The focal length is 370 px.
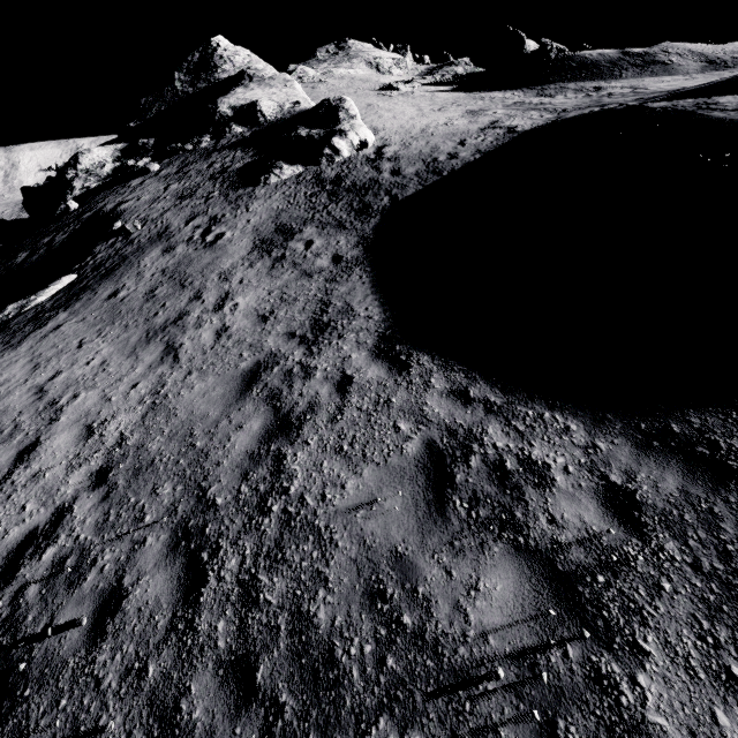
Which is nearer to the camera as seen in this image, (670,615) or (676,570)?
(670,615)

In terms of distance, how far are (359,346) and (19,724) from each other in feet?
20.3

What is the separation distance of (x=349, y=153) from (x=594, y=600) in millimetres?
21156

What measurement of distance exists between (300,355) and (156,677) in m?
4.98

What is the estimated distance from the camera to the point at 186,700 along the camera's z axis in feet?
11.3

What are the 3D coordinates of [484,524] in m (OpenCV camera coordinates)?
(1.26, 1.68, 4.00)

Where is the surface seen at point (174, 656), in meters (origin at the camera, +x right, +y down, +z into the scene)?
(-1.97, 2.91, 3.74)

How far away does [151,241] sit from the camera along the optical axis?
50.7 feet

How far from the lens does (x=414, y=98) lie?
105ft

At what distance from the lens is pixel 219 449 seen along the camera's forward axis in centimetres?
573

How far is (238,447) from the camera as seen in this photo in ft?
18.5

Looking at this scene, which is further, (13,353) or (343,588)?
(13,353)

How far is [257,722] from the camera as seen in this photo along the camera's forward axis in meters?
3.22

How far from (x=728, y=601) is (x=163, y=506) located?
6.25 metres

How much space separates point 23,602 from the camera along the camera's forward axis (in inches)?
179

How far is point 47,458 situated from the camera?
638 centimetres

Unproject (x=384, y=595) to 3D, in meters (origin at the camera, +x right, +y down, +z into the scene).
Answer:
(0.16, 2.27, 3.69)

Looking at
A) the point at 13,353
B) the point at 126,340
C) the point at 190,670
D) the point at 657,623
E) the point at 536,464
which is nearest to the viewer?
the point at 657,623

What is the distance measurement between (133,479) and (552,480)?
597cm

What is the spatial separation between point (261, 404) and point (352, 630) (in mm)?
3790

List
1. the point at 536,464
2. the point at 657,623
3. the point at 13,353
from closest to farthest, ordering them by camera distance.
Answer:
the point at 657,623 < the point at 536,464 < the point at 13,353

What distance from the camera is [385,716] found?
3.05 meters

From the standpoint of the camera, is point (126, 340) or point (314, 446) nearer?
point (314, 446)
